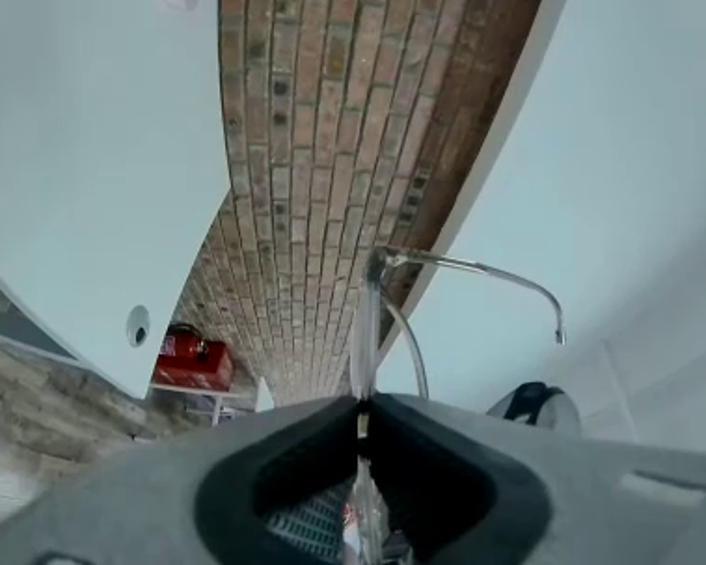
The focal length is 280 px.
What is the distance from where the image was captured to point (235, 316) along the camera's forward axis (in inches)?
55.20

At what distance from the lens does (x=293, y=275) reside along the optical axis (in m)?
1.153

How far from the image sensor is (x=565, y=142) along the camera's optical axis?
53.1 cm

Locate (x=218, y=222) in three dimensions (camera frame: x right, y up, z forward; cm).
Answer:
(-45.9, 19.9, 89.7)

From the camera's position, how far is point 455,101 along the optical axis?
607 millimetres

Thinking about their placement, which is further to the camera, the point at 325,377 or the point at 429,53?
the point at 325,377

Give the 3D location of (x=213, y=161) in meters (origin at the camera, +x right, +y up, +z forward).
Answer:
(-0.347, 0.295, 0.619)

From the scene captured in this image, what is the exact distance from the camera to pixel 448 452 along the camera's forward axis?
0.225 feet

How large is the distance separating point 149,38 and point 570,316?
1850 millimetres

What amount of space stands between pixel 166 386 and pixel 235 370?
51.2 centimetres

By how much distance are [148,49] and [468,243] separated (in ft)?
2.871

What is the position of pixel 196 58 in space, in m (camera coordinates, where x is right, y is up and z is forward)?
(-0.307, 0.424, 0.409)

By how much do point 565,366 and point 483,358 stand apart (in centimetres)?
110.7

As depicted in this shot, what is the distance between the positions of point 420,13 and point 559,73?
1.064 feet

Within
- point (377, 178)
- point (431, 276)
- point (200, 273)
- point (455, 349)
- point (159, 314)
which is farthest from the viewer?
point (455, 349)

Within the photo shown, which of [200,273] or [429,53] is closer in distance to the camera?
[429,53]

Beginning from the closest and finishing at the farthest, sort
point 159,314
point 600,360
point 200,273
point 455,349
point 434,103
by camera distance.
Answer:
point 159,314, point 434,103, point 200,273, point 455,349, point 600,360

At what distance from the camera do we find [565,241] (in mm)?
814

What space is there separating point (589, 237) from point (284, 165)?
3.427 ft

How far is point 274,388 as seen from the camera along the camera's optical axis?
2.424 metres

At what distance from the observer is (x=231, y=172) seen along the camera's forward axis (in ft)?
2.454

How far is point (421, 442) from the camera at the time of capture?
0.077 metres

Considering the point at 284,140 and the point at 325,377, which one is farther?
the point at 325,377
